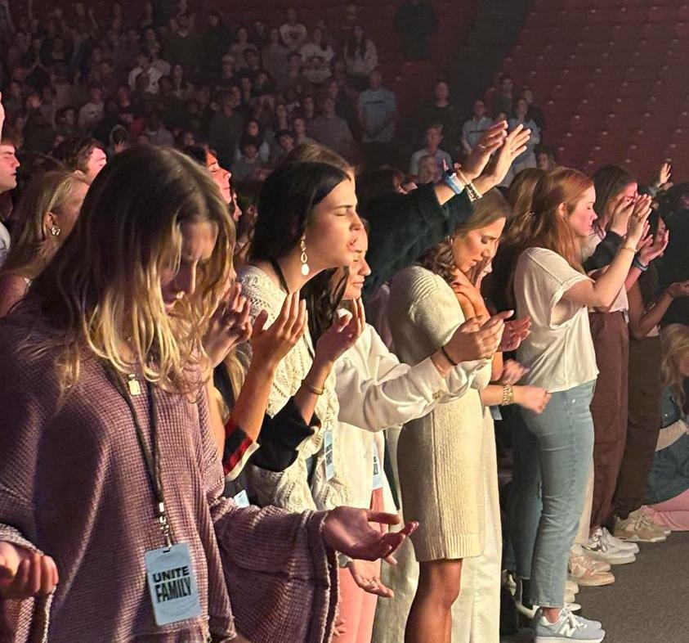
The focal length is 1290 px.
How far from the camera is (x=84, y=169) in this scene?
13.1ft

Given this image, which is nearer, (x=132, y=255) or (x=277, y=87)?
(x=132, y=255)

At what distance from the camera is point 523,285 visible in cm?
463

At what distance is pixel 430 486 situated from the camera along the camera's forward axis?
366 cm

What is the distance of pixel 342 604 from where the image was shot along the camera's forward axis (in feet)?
9.93

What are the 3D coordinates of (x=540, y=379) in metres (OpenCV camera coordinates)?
(0.70, 0.21, 4.63)

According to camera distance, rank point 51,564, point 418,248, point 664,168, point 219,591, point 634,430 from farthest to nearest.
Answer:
point 664,168
point 634,430
point 418,248
point 219,591
point 51,564

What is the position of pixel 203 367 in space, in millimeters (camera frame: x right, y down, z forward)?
(-221, 72, 2027)

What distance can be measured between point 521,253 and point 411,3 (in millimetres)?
5315

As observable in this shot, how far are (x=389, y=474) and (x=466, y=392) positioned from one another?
1.22 feet

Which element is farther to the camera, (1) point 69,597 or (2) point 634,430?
(2) point 634,430

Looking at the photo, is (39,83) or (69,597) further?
(39,83)

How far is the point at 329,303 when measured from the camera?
3074 millimetres

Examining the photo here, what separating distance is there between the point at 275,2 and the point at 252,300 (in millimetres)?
6960

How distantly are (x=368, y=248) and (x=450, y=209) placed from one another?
0.27 metres

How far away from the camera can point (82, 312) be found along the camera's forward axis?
5.96 feet

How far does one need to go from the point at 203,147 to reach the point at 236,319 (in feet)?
6.30

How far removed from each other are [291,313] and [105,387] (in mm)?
657

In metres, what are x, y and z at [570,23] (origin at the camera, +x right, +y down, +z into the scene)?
(1.55, -2.04, 8.85)

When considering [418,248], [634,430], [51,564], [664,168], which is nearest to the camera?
[51,564]

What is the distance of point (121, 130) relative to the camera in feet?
29.3

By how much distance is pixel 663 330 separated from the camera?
722 cm

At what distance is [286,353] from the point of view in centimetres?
242
